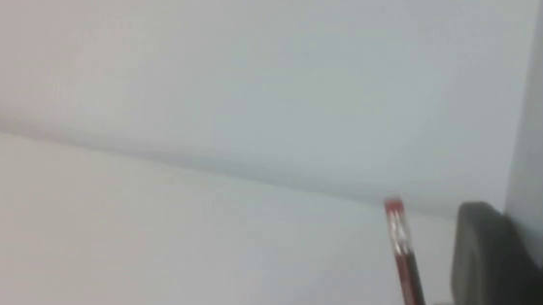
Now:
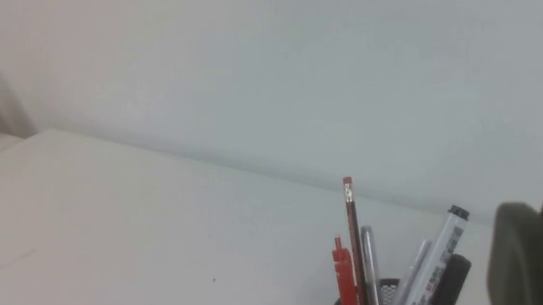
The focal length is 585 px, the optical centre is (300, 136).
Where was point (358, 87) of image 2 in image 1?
[405, 48]
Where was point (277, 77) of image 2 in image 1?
[274, 41]
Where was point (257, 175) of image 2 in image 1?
[254, 189]
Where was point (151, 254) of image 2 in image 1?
out of view
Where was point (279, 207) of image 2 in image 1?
[286, 238]
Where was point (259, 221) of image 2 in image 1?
[257, 264]
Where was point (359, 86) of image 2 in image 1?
[406, 46]
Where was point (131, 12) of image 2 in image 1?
out of view
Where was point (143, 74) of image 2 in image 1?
[83, 51]
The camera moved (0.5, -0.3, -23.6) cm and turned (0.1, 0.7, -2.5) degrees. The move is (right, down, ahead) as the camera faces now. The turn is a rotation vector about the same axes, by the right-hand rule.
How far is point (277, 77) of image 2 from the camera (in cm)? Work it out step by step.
Match in image 1: (274, 41)
Lens distortion: small
With the camera's turn undone = (274, 41) rotated by (-0.1, -0.7, 2.5) degrees = (271, 41)
Shift in y = 41 − 77 = -36 px
Pixels from centre = 41 − 136 = -95 px
Depth = (focal length × move down − pixels from centre × move ahead) ÷ shift = (585 × (-0.3) − (-95) × (-23.6)) ÷ (-36) = (-175.5 − 2242) ÷ (-36) = -2417.5 ÷ (-36) = 67.2 cm
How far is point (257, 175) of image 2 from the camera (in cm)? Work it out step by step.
Match in image 1: (254, 189)
Lens distortion: small
With the camera's turn undone = (254, 189) rotated by (-0.1, -0.7, 2.5) degrees = (245, 188)
Shift in y = 188 − 175 = 13 px
Pixels from centre = 188 − 136 = 52 px
Depth = (focal length × move down − pixels from centre × move ahead) ÷ shift = (585 × (-0.3) − 52 × (-23.6)) ÷ 13 = (-175.5 − (-1227.2)) ÷ 13 = 1051.7 ÷ 13 = 80.9 cm
